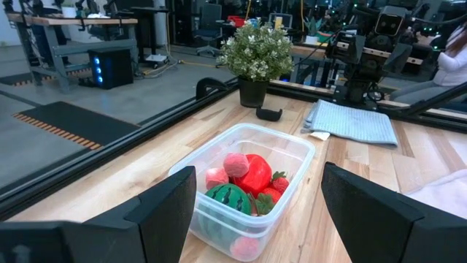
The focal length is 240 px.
> In the gripper frame, what is the left/right and up/down move toward the red berry at x=270, y=191? Reply in plain English.
About 0.031 metres right and 0.108 metres down.
> What's the approach distance from the fingertips to the red berry at x=270, y=191? Reply in plain English.
I'd say 0.150 metres.
